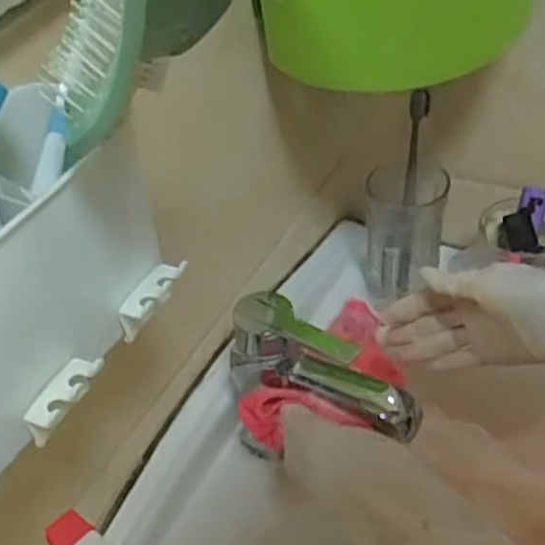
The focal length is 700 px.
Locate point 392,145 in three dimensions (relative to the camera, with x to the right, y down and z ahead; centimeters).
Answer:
(13.0, -13.4, 79.6)

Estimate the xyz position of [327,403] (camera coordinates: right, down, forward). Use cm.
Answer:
(4.0, 9.8, 51.2)

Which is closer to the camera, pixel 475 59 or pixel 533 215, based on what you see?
pixel 475 59

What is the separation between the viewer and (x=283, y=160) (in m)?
0.679

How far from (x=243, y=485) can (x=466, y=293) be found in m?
0.234

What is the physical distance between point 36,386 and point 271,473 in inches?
11.98

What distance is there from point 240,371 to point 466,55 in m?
0.283

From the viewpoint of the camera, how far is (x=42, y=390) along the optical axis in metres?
0.311

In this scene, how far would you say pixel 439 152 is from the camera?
71.3 cm

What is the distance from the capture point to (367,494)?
408 mm

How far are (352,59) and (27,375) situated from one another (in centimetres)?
32.4

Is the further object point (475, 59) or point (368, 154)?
point (368, 154)

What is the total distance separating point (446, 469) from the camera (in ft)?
2.038

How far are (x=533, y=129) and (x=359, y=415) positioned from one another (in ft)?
1.072

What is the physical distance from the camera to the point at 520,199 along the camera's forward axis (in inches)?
26.04

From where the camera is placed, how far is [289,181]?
70.0 cm

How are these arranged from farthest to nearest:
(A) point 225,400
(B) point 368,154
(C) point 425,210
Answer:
1. (B) point 368,154
2. (C) point 425,210
3. (A) point 225,400

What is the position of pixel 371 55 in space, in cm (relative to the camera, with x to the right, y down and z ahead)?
(6.7, -14.6, 50.8)

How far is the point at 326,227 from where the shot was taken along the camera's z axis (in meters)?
0.782

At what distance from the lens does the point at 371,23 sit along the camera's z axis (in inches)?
19.68

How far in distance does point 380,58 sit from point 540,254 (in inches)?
9.05

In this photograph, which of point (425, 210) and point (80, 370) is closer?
point (80, 370)

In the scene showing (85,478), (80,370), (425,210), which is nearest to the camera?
(80,370)
